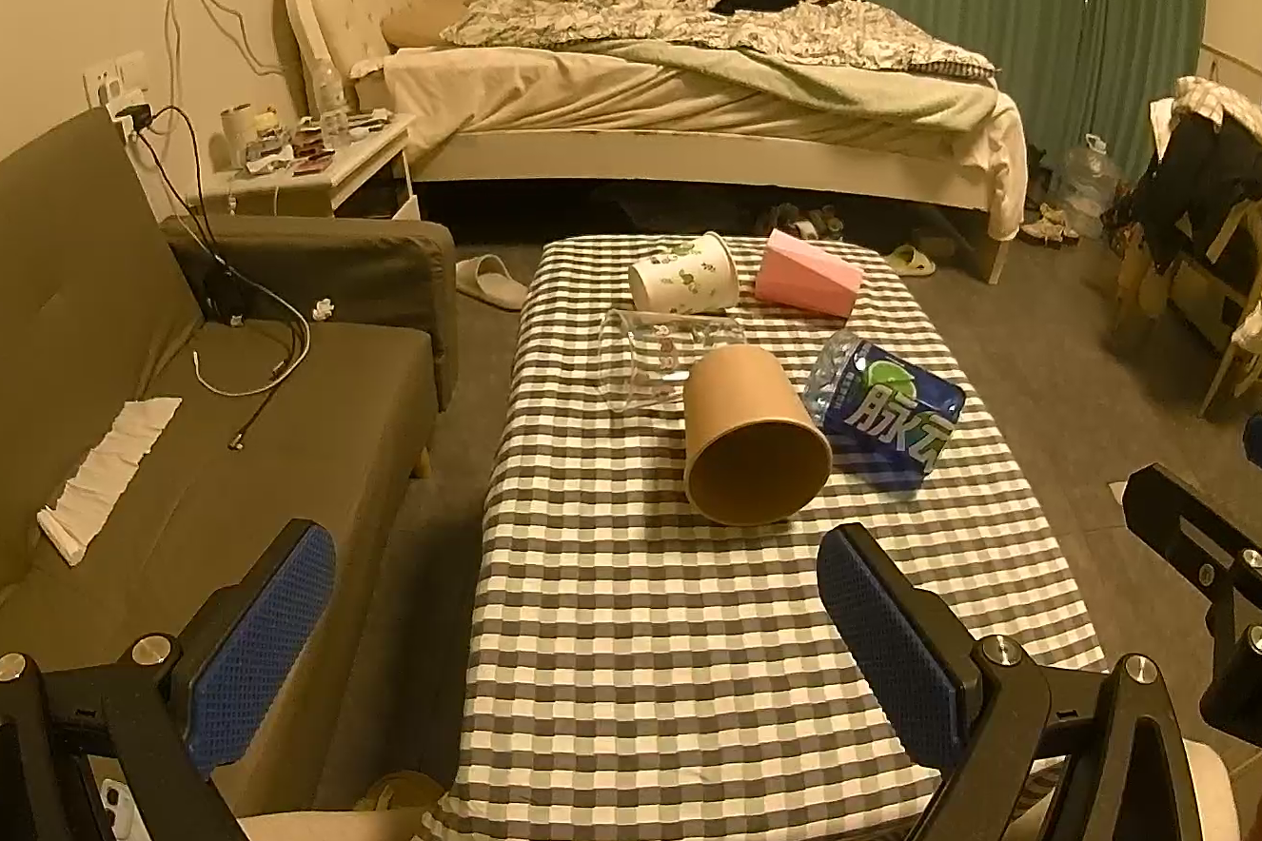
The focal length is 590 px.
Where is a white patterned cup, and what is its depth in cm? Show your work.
Location: (694, 277)
Edge pixels: (633, 298), (734, 264)
Size in the image = sqrt((734 - 633)^2 + (298 - 264)^2) = 107 px
Actual size: about 9.2 cm
Distance = focal length * actual size / size in the image = 590 * 9.2 / 107 = 50.7 cm
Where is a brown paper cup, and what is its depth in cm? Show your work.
Location: (758, 461)
Edge pixels: (757, 346), (759, 524)
Size in the image = sqrt((759 - 757)^2 + (524 - 346)^2) = 178 px
Actual size: about 11.3 cm
Distance = focal length * actual size / size in the image = 590 * 11.3 / 178 = 37.5 cm
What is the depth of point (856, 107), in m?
1.271
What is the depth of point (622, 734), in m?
0.243
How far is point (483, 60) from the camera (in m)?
1.411
